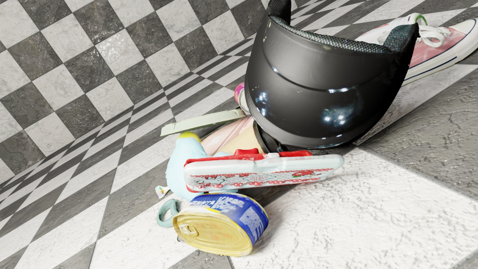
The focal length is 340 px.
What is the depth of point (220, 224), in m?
0.445
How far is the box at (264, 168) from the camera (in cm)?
47.5
